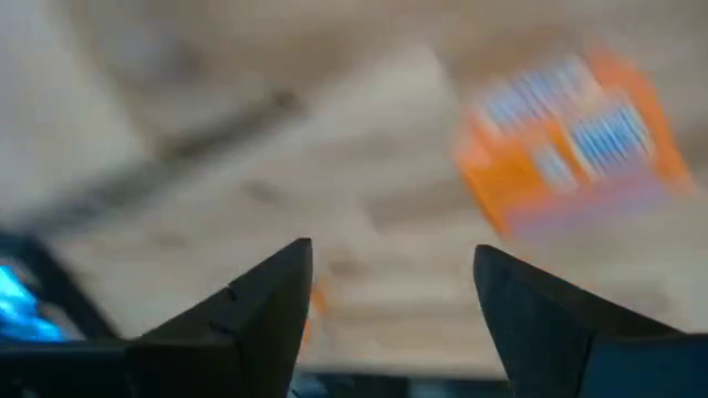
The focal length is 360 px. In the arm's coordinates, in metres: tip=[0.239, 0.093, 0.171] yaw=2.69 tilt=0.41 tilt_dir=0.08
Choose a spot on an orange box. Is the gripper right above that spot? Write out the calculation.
Orange box: pixel (569, 158)
Spot straight below the gripper: (466, 98)
Gap right in the image ≈ 0.077 m
Gap up in the image ≈ -0.035 m
Image right, in the arm's axes = (cos(yaw), sin(yaw)) = (cos(2.69), sin(2.69)) = (-0.900, 0.436)
Image up, in the arm's axes = (-sin(yaw), cos(yaw)) = (-0.436, -0.900)
Move = gap right × image right + gap up × image up = 0.077 × (-0.900, 0.436) + (-0.035) × (-0.436, -0.900) = (-0.054, 0.065) m
New position = tip + move = (0.239, 0.093) + (-0.054, 0.065) = (0.185, 0.158) m
Distance to move = √((-0.054)² + 0.065²) = 0.085 m
Lined up (within 0.02 m)? 0.085 ≥ 0.02, so no
